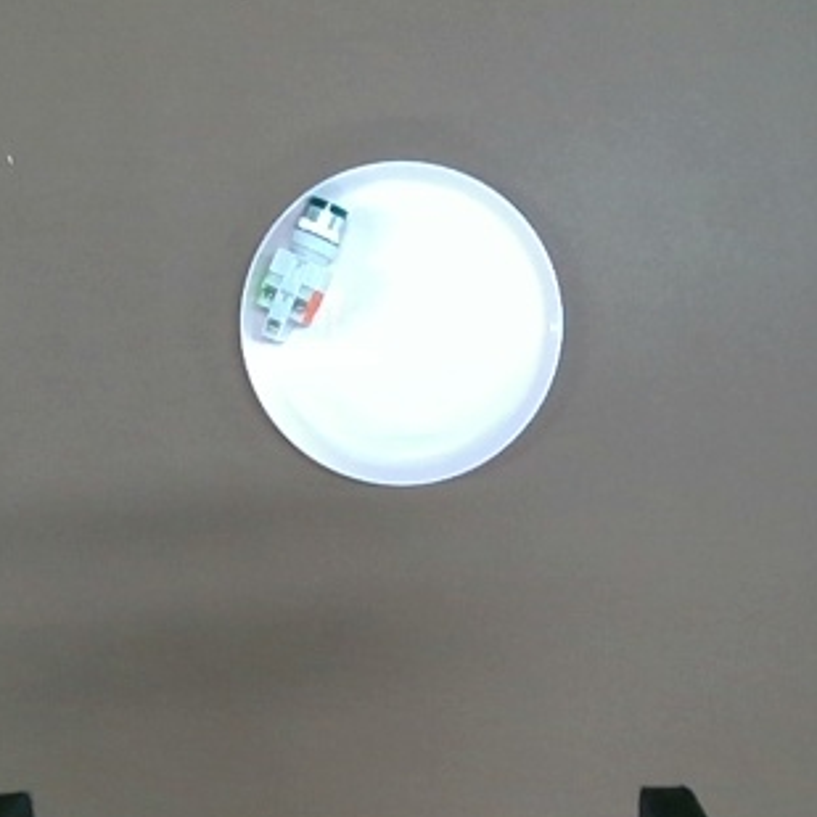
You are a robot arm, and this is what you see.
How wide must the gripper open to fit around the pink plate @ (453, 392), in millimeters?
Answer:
184 mm.
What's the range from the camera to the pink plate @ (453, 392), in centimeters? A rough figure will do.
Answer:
60 cm.
